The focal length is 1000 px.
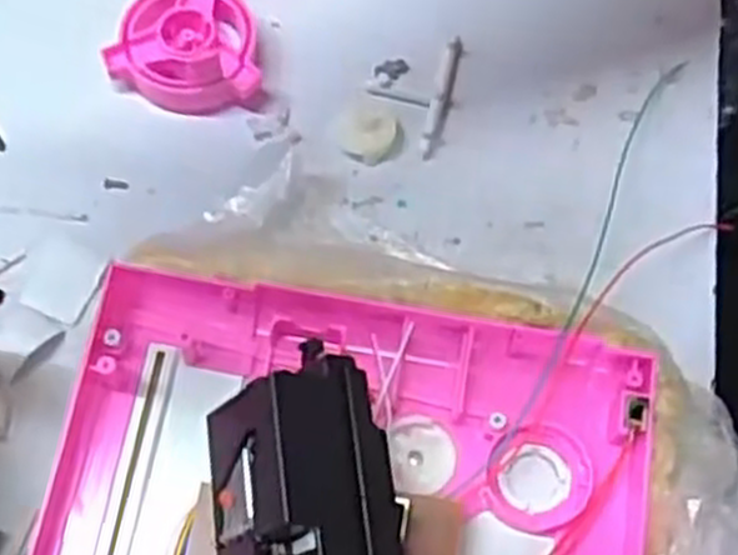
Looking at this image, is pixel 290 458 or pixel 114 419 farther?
pixel 114 419

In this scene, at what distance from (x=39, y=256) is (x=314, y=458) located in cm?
14.6

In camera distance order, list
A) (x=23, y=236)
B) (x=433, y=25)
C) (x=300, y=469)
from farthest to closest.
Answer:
(x=433, y=25) → (x=23, y=236) → (x=300, y=469)

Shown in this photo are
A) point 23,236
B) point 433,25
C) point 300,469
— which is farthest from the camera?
point 433,25

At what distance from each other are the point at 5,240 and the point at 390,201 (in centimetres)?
13.4

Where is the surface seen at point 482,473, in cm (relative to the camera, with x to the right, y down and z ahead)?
(3.3, 5.7, 28.7)

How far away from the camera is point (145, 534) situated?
0.277 meters

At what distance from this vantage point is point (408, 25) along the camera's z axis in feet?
1.275

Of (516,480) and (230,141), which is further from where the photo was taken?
(230,141)

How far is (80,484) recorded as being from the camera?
279 mm

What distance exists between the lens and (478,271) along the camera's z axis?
34.8 centimetres

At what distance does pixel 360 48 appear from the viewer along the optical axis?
1.263 feet

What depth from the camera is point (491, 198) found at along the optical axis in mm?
358

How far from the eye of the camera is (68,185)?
356 millimetres

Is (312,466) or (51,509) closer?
(312,466)

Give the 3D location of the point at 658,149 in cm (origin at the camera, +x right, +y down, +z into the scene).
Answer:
(10.5, -4.6, 36.9)

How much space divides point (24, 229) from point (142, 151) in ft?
0.165

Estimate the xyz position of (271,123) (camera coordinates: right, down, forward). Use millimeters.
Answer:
(-35, -55, 364)

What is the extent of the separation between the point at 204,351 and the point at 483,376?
84mm

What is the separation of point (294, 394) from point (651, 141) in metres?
0.188

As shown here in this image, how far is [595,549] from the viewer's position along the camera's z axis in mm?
275

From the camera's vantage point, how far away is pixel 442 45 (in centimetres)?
38.3

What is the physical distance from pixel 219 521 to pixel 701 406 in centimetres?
15.4
